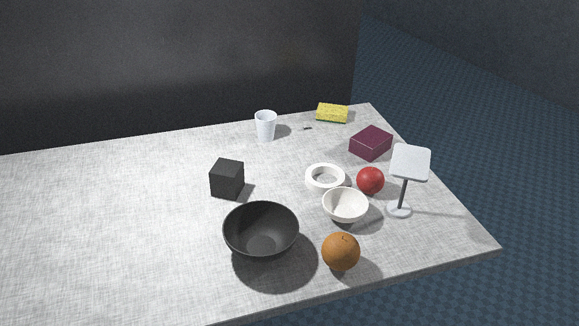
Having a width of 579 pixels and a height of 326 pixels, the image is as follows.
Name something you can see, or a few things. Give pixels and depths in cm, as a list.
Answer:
- bowl [345,204]: 109.6 cm
- cup [265,127]: 127.1 cm
- box [370,143]: 123.7 cm

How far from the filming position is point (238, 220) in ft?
3.27

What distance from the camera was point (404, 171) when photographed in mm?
961

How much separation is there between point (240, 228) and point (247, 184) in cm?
18.2

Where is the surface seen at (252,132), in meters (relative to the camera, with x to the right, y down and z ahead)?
(-0.114, -0.094, 1.353)

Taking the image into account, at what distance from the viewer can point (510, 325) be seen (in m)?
1.86

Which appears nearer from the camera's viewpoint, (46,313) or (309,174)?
(46,313)

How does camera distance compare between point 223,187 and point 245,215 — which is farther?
point 223,187

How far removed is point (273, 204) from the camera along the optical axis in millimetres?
1005

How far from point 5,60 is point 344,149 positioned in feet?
3.32

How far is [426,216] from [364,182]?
17.2 centimetres

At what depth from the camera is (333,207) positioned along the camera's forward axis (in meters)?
1.08

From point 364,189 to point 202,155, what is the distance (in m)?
0.47

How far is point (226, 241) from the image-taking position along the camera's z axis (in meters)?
0.91

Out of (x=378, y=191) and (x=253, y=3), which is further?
(x=253, y=3)

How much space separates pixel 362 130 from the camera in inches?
50.66

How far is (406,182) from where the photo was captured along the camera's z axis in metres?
1.03

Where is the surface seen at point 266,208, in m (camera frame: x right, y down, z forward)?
(-0.054, 0.107, 1.015)
